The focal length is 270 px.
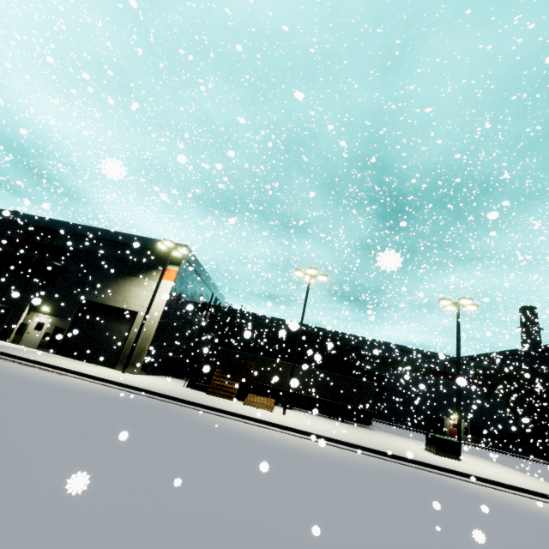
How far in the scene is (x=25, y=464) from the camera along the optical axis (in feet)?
14.8

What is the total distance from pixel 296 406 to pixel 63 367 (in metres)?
21.3

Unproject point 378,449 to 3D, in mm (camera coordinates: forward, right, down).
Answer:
(12734, 4835, 8138)

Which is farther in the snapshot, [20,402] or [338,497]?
[20,402]

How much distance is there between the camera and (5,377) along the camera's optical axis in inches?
411

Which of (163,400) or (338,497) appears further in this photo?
(163,400)

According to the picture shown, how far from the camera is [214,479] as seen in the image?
18.8ft

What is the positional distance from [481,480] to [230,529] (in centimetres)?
1383

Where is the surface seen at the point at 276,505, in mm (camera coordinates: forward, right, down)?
(5211, 41, 4389)

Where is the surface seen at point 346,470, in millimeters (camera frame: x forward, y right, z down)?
(8984, 2372, 6415)

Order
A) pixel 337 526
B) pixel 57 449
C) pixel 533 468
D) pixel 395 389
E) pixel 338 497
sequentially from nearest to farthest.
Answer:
pixel 337 526 → pixel 57 449 → pixel 338 497 → pixel 533 468 → pixel 395 389

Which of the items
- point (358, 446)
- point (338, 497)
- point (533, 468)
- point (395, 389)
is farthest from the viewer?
point (395, 389)

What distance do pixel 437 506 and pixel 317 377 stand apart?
19418mm

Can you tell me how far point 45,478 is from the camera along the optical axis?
424cm

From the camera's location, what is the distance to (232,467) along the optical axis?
22.0 ft

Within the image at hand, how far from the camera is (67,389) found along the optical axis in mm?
10977

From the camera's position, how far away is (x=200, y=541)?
362cm

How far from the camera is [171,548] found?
336 centimetres

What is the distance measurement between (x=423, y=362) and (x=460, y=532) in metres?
39.6

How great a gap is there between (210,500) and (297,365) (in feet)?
73.9

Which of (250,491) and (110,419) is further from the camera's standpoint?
(110,419)

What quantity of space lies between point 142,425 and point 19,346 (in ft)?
58.4

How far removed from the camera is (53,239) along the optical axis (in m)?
24.8
